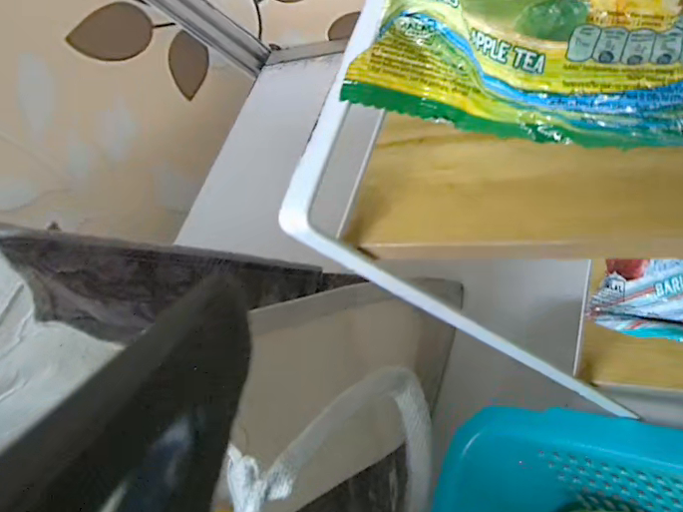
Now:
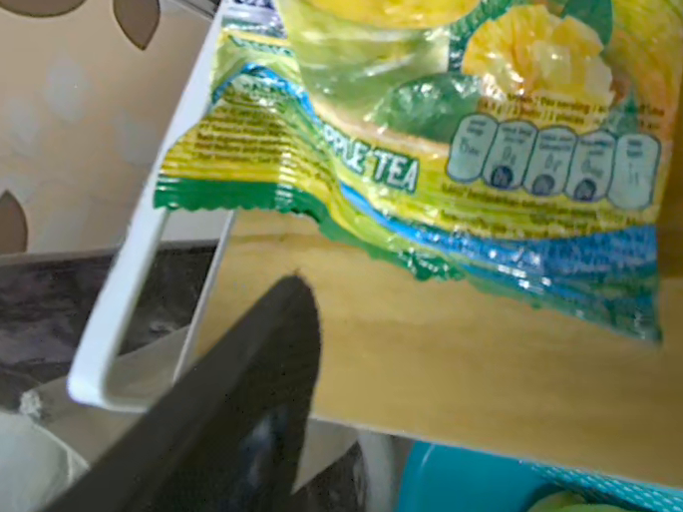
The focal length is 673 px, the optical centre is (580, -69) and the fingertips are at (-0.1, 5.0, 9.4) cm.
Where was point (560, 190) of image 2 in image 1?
[646, 61]
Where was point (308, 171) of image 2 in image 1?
[446, 87]
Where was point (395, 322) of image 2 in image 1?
[515, 179]
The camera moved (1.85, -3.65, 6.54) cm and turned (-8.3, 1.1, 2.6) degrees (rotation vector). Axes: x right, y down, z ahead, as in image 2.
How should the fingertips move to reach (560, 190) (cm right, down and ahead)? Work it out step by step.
Same point in image 1: (646, 61)
Lens distortion: small
With the camera's turn undone = (646, 61) rotated by (8.3, -1.1, -2.6) degrees = (635, -41)
Parallax in y = -41 - 190 = -231 px
Pixels from centre = -41 - (-69) = 28 px
Depth = (focal length * move down - pixels from centre * move ahead) / parallax = (673 * (-3.65) - 28 * 6.54) / (-231) = (-2456.45 - 183.12) / (-231) = -2639.57 / (-231) = 11.4 cm
Right of the camera: about -0.3 cm
Down from the camera: about 4.1 cm
From the fingertips = (right, down, depth) - fingertips = (-0.3, 4.1, 11.4) - (-0.1, 5.0, 9.4) = (-0.2, -0.9, 2.0) cm
Between the fingers? no
